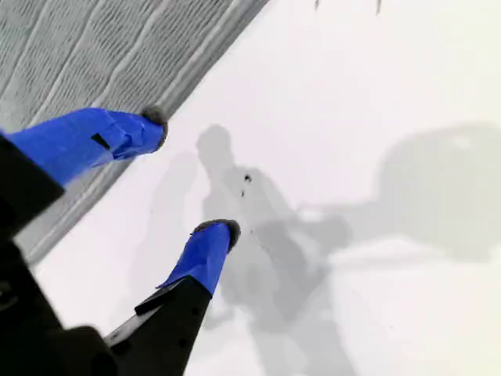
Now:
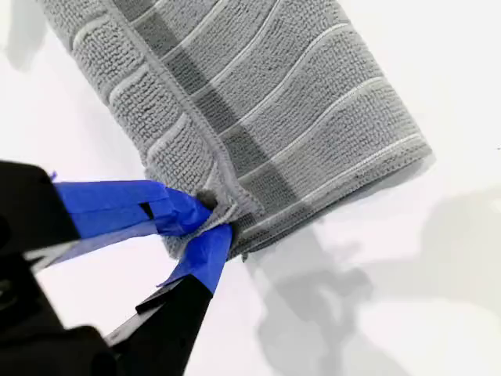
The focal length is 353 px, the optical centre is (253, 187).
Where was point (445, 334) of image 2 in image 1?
hidden
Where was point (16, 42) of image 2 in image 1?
out of view
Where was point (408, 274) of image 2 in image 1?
[135, 295]
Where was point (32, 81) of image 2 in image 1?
out of view
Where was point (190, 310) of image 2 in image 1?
on the gripper
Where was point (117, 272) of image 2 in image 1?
out of view
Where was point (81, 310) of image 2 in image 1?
out of view
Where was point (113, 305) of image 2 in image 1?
out of view
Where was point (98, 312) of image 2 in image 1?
out of view
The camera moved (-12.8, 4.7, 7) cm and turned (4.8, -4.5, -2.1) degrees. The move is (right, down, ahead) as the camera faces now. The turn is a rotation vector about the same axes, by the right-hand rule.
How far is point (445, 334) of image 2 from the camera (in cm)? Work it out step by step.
Same point in image 1: hidden, so can't triangulate
Estimated depth ≈ 15.4 cm
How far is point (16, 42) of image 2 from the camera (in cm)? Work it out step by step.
Same point in image 1: out of view, so can't triangulate
Estimated depth ≈ 25.7 cm
